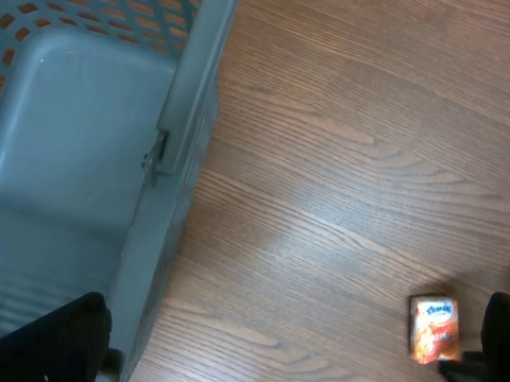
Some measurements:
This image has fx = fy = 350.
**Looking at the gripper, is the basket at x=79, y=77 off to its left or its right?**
left

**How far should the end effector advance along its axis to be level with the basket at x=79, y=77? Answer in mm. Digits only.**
354

